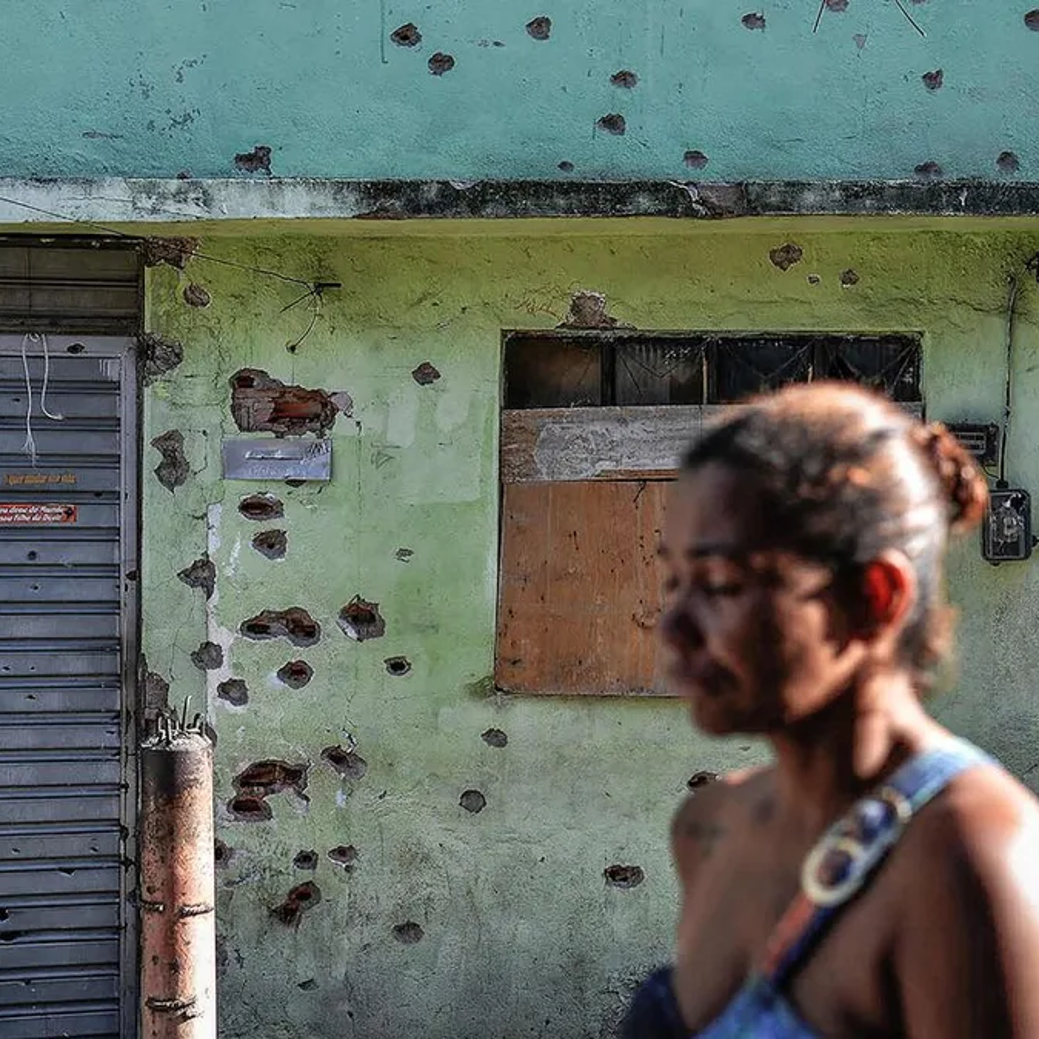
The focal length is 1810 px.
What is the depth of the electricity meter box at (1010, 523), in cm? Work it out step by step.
Edges: (999, 484), (1001, 562)
Actual span ~ 26.5 cm
Apparent span = sqrt((1001 - 999)**2 + (562 - 484)**2) = 78 px
Depth = focal length * actual span / apparent span = 1810 * 26.5 / 78 = 614.9 cm
